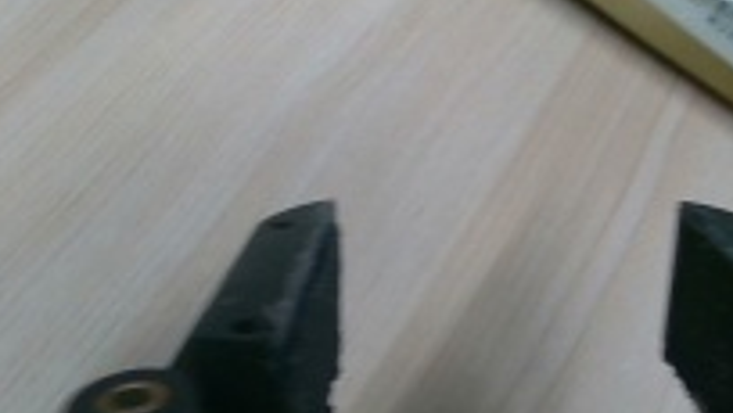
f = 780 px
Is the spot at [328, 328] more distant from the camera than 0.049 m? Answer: Yep
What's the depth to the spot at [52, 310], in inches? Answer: 5 in
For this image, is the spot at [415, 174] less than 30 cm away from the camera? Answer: Yep
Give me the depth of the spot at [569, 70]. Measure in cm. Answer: 16 cm
